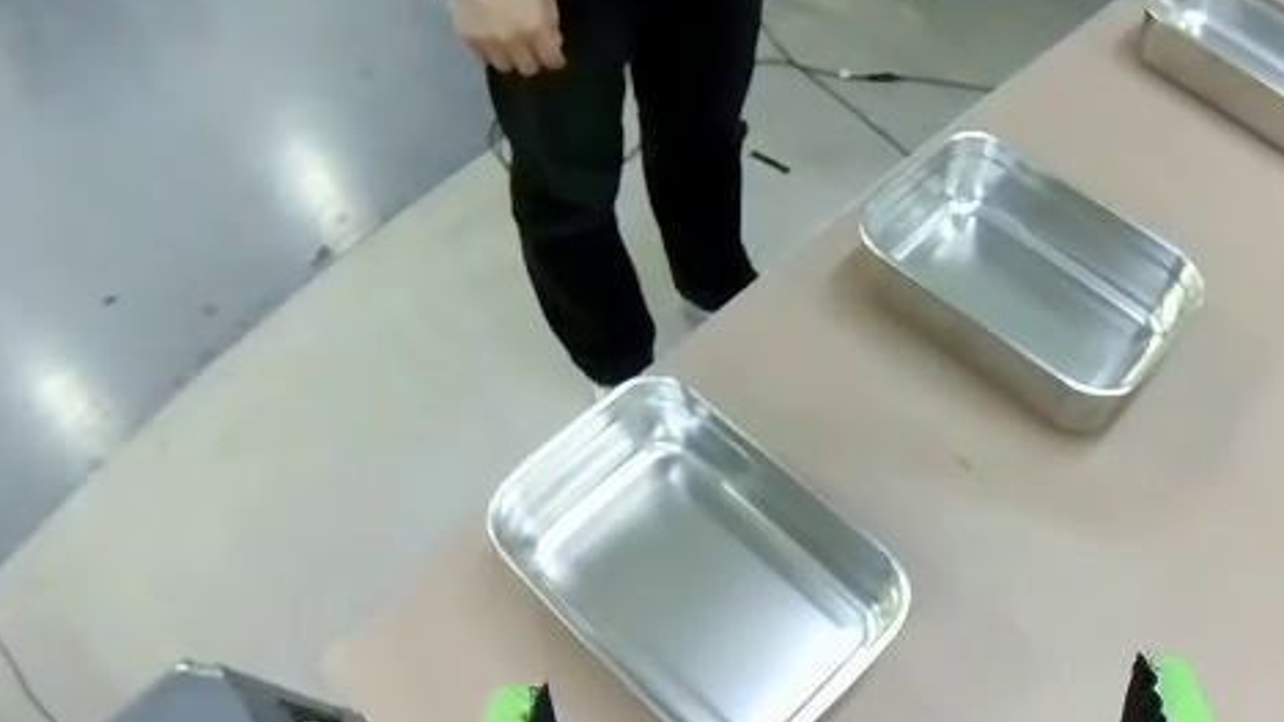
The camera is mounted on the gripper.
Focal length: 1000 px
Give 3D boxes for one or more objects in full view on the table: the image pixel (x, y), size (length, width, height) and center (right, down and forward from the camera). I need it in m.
metal tray: [1052, 295]; [0.184, 0.141, 0.053]; [0.219, -0.049, 0.551] m

